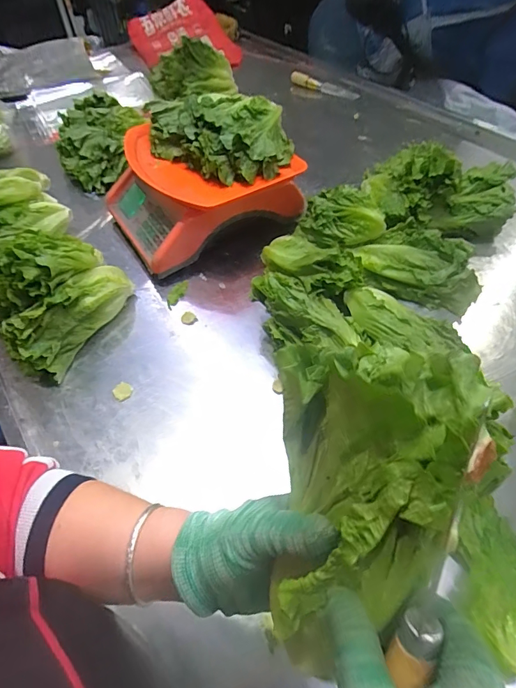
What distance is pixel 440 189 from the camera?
65.3cm

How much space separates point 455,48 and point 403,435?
1.522m

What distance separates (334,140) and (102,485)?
1.030m

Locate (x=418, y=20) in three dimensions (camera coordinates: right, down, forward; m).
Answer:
(0.458, -0.924, 1.197)

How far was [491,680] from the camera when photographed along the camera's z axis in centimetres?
17.3

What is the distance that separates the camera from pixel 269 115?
2.221ft

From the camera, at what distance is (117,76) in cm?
120.7

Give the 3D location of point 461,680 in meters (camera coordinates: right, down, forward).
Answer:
(0.083, 0.137, 0.171)

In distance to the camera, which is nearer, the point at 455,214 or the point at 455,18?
the point at 455,214

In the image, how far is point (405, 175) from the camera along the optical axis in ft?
2.209

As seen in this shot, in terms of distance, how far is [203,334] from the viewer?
2.063ft

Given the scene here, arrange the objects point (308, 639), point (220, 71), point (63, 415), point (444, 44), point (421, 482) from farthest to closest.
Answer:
1. point (444, 44)
2. point (220, 71)
3. point (63, 415)
4. point (308, 639)
5. point (421, 482)

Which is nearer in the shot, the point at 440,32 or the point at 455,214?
the point at 455,214

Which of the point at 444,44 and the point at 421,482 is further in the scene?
the point at 444,44

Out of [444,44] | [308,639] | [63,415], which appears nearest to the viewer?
[308,639]

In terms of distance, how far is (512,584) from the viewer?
0.392 meters

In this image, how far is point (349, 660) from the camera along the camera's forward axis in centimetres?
18.2

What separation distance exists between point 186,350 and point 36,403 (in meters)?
0.209

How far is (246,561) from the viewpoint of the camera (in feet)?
0.777

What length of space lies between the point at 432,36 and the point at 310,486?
148.4cm

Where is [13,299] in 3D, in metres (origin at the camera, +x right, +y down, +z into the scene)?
(-0.313, -0.057, 0.537)

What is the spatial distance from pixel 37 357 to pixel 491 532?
0.568m

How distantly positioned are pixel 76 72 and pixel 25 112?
0.590 ft
